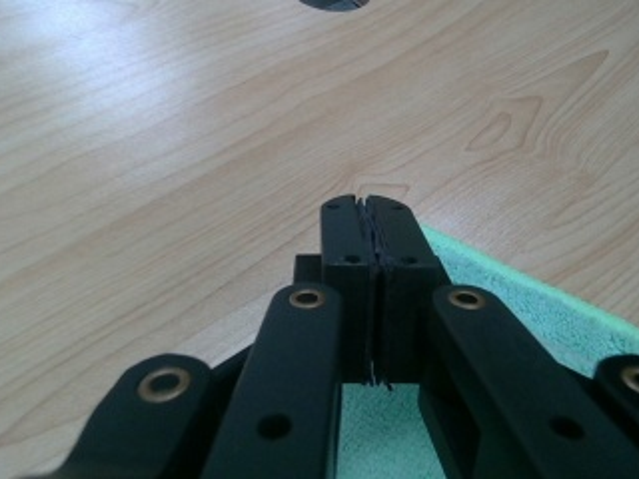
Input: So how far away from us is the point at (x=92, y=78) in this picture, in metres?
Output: Depth: 0.196 metres.
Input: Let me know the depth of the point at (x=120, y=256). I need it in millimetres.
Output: It's roughly 151 millimetres from the lens.
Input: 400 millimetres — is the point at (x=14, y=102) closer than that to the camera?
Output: Yes
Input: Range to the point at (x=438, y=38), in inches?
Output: 9.2 inches from the camera.
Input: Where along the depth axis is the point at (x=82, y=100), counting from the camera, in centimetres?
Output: Close to 18.8 centimetres.
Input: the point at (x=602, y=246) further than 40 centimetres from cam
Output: No
